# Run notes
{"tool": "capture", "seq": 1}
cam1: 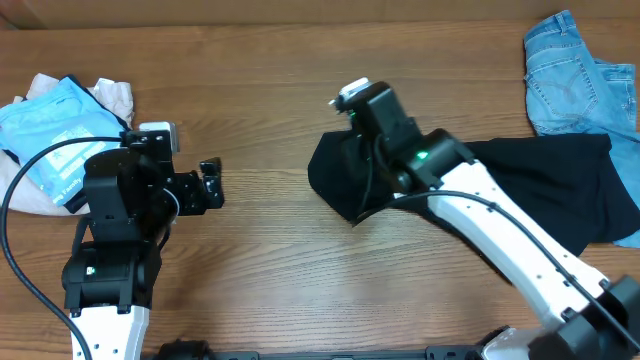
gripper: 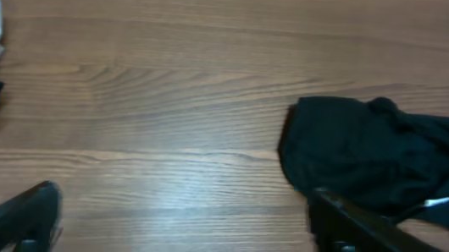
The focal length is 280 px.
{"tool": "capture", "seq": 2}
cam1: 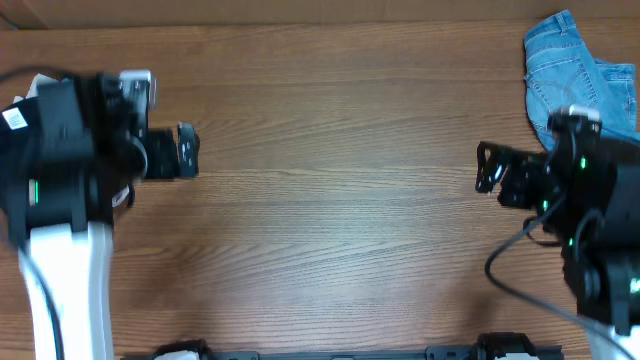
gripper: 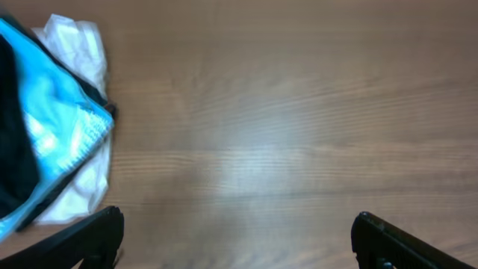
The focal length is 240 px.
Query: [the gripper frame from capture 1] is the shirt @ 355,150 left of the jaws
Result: nope
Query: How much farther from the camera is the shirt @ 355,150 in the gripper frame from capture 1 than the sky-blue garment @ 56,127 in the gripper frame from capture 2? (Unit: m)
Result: 0.095 m
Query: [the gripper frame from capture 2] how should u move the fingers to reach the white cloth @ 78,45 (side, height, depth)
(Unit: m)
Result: left: 0.229 m; up: 0.037 m; forward: 0.291 m
